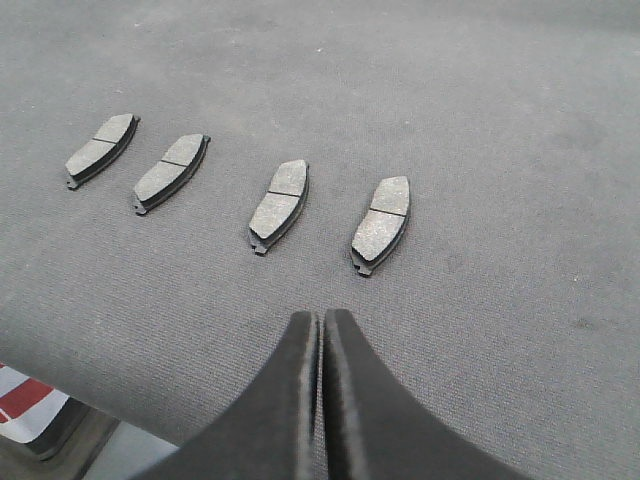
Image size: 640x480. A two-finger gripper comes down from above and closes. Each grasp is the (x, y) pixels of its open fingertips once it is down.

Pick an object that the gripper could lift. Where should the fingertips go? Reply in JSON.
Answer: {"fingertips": [[257, 197], [314, 208]]}

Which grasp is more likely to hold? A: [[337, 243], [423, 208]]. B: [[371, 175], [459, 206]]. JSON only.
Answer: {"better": "A", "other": "off_balance"}

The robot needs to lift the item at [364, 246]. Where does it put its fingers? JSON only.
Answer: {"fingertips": [[355, 217], [418, 233]]}

